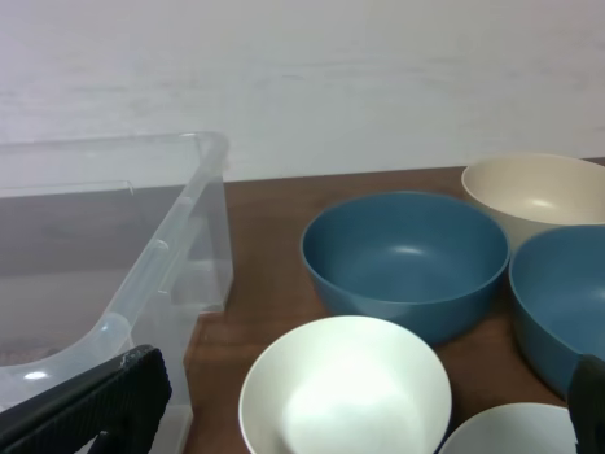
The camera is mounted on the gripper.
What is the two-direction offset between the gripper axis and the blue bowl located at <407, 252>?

right by 4.3 centimetres; down by 11.9 centimetres

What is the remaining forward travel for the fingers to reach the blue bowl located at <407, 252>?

approx. 29.8 centimetres

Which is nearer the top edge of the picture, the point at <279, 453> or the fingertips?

the fingertips

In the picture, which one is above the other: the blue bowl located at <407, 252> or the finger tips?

the blue bowl located at <407, 252>

